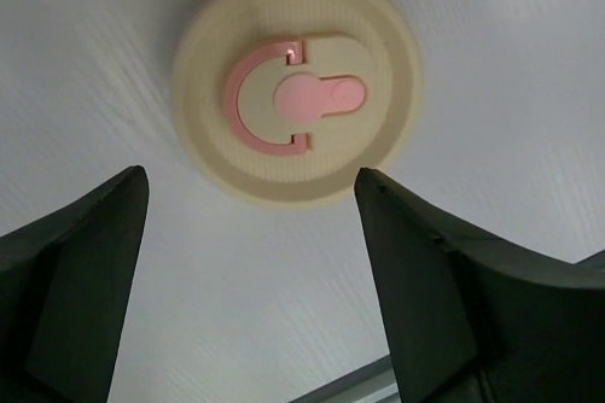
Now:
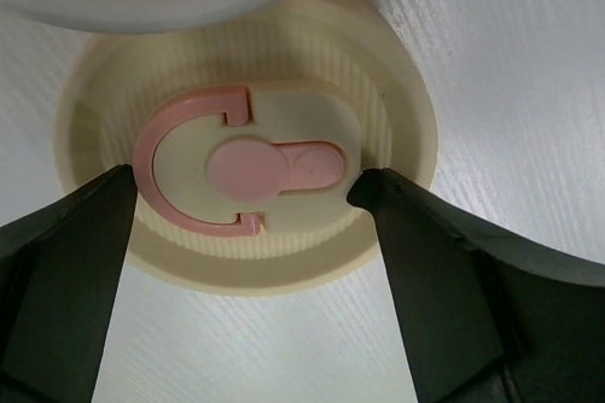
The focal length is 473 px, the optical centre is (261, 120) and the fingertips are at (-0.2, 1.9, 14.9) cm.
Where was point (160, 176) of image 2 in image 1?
[241, 106]
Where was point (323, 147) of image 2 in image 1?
[351, 79]
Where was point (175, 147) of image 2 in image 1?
[254, 81]
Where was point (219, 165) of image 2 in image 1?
[282, 95]
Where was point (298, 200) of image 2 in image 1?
[334, 121]
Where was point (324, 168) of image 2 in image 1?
[351, 95]
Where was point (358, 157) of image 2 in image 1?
[372, 88]
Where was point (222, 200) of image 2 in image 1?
[282, 123]
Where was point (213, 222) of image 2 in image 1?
[274, 143]
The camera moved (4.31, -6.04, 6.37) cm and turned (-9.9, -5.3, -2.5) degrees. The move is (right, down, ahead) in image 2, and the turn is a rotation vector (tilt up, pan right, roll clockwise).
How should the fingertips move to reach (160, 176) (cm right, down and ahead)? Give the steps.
Same point in image 1: (241, 106)
Lens distortion: small
With the camera's turn undone = (241, 106) rotated by (9.9, 5.3, 2.5) degrees = (287, 23)
Parallax in y = 23 − 176 = -153 px
Pixels from centre = 23 − 120 = -97 px
Depth = (focal length × move down − pixels from centre × move ahead) / parallax = (473 × (-6.04) − (-97) × 6.37) / (-153) = (-2856.92 − (-617.89)) / (-153) = -2239.03 / (-153) = 14.6 cm
Right of the camera = (x − centre x) × depth / focal length = (160 − 261) × 14.6 / 473 = -3.1 cm
Down from the camera = (y − centre y) × depth / focal length = (176 − 120) × 14.6 / 473 = 1.7 cm
From the fingertips = (right, down, depth) − fingertips = (-3.1, 1.7, 14.6) − (-0.2, 1.9, 14.9) = (-2.9, -0.2, -0.3) cm
Between the fingers? maybe
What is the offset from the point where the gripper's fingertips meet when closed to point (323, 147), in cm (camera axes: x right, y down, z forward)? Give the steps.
Same point in image 1: (351, 79)
Lens distortion: small
With the camera's turn undone = (351, 79) rotated by (9.9, 5.3, 2.5) degrees = (405, -2)
Parallax in y = -2 − 147 = -149 px
Pixels from centre = -2 − 120 = -122 px
Depth = (focal length × move down − pixels from centre × move ahead) / parallax = (473 × (-6.04) − (-122) × 6.37) / (-149) = (-2856.92 − (-777.14)) / (-149) = -2079.78 / (-149) = 14.0 cm
Right of the camera = (x − centre x) × depth / focal length = (323 − 261) × 14.0 / 473 = 1.8 cm
Down from the camera = (y − centre y) × depth / focal length = (147 − 120) × 14.0 / 473 = 0.8 cm
From the fingertips = (right, down, depth) − fingertips = (1.8, 0.8, 14.0) − (-0.2, 1.9, 14.9) = (2.0, -1.1, -0.9) cm
Between the fingers? maybe
